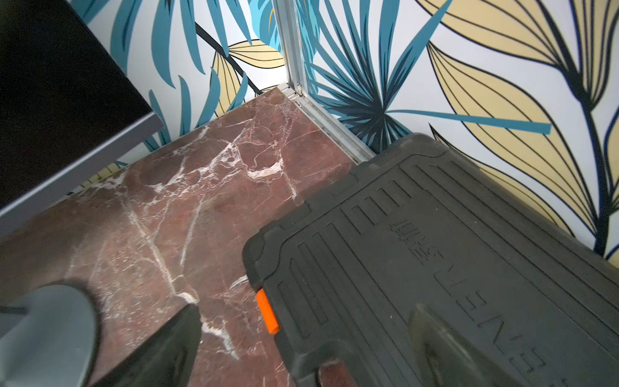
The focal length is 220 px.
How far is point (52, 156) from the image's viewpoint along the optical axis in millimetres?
160

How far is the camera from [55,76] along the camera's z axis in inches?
5.50

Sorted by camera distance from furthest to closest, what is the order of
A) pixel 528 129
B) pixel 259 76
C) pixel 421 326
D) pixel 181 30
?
pixel 259 76 → pixel 181 30 → pixel 528 129 → pixel 421 326

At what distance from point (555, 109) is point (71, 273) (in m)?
0.60

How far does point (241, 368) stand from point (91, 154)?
0.24 metres

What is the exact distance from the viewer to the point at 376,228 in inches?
8.81

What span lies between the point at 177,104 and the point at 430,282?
0.51m

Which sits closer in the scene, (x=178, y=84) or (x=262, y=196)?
(x=262, y=196)

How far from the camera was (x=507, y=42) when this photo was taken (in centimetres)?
18.0

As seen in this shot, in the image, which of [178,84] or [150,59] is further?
[178,84]

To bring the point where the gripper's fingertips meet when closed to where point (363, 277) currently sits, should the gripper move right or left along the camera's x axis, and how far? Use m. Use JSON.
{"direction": "right", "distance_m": 0.055}

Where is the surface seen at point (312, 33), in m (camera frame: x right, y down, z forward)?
(0.017, -0.278, 0.412)

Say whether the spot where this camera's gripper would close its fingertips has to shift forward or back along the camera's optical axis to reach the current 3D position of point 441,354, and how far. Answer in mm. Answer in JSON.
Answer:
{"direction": "back", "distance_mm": 20}

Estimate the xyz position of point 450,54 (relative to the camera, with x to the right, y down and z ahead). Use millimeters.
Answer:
(150, -130, 222)

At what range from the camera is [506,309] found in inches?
6.98

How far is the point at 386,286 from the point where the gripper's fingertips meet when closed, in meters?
0.13

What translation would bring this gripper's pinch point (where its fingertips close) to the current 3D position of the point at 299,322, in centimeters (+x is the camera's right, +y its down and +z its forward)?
(-0.5, 5.6, 9.3)

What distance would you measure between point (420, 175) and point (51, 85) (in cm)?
32.0

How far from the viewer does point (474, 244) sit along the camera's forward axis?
0.20 m

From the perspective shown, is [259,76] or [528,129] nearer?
[528,129]

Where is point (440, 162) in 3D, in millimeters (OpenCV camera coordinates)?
(159, -30, 253)

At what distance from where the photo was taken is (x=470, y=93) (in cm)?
22.5

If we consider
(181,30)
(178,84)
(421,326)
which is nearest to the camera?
(421,326)

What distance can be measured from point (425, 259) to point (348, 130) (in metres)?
0.32

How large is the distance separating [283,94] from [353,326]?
440 millimetres

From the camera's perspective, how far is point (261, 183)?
1.211 ft

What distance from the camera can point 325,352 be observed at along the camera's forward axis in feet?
0.59
